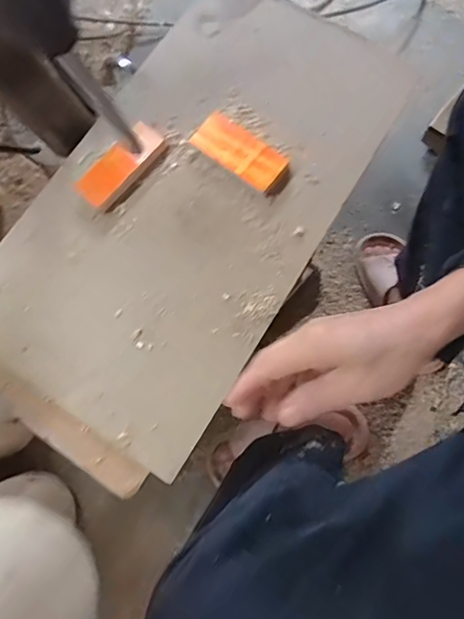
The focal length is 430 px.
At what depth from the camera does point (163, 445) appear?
0.46 metres

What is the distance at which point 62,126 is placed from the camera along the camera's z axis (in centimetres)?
55.6

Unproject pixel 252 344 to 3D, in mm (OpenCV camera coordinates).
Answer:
(23, 34, 464)

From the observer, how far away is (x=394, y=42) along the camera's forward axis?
837mm

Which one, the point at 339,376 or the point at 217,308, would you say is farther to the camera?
the point at 217,308

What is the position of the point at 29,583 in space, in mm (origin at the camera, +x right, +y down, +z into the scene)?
(-112, 152, 280)

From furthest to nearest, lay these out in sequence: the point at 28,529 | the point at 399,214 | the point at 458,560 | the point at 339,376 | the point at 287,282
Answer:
the point at 399,214
the point at 287,282
the point at 458,560
the point at 28,529
the point at 339,376

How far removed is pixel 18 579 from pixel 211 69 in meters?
0.52

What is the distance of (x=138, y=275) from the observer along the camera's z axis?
1.611 ft

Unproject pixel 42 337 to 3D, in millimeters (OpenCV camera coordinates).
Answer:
(-199, 25, 498)

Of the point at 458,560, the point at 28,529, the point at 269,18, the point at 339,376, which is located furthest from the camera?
the point at 269,18

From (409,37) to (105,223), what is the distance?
79.2 centimetres

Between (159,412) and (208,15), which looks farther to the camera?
(208,15)

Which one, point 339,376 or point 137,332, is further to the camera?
point 137,332

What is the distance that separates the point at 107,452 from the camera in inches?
18.85

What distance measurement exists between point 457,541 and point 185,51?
23.15 inches

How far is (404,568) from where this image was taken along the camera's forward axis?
346 mm

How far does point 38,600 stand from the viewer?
28.0 cm

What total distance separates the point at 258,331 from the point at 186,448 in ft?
0.44

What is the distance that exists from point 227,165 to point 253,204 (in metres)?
0.06

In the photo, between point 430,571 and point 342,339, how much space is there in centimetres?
21.6

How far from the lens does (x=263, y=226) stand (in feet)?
1.56

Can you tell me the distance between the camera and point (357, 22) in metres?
0.81
